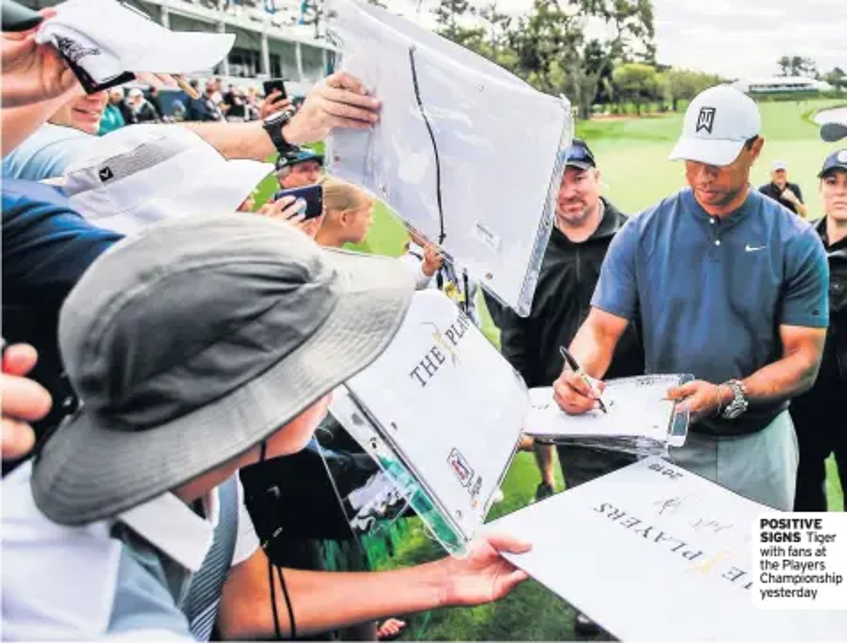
**Question:** Can you estimate how long the white baseball cap located at [156, 178] is?
**Answer:** 1 foot

